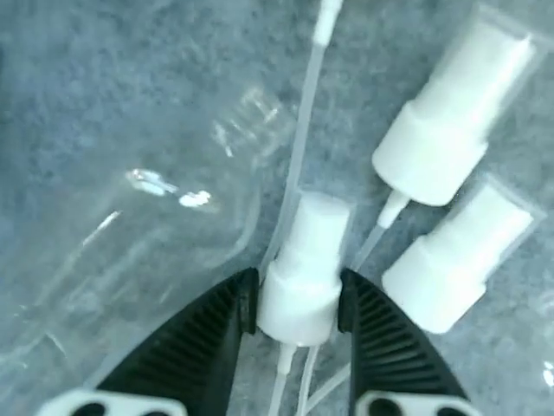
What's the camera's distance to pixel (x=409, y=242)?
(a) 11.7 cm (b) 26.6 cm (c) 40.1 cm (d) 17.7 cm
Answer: (a) 11.7 cm
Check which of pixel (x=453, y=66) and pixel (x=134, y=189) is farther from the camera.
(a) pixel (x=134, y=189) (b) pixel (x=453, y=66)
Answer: (a) pixel (x=134, y=189)
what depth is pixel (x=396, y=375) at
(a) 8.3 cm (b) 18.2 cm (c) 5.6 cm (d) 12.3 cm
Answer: (a) 8.3 cm
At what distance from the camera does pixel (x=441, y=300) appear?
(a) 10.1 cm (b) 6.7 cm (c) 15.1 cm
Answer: (a) 10.1 cm
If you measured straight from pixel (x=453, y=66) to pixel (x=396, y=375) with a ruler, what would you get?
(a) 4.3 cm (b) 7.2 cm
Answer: (b) 7.2 cm
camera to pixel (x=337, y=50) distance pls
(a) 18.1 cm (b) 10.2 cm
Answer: (b) 10.2 cm
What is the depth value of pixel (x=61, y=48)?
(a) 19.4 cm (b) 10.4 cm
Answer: (b) 10.4 cm
